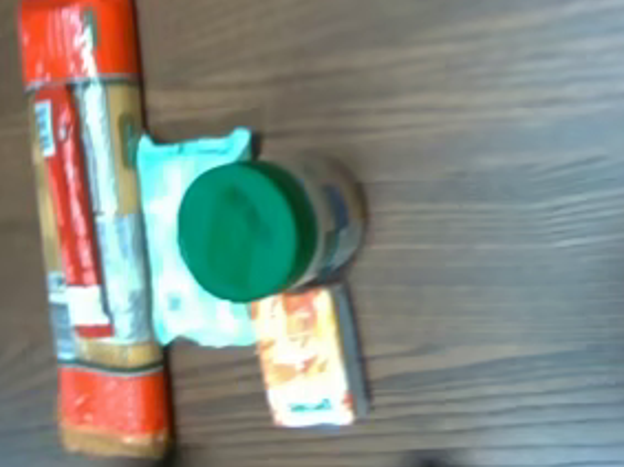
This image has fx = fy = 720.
Question: Given pixel 589,80 and pixel 367,419, return the one farther from the camera.
Answer: pixel 367,419

Question: Is pixel 111,102 farther from the camera than pixel 506,186, or is it the other way around?
Answer: pixel 111,102

Question: Is pixel 71,95 less than 7 inches away from where the picture was taken? Yes or no?
Answer: no

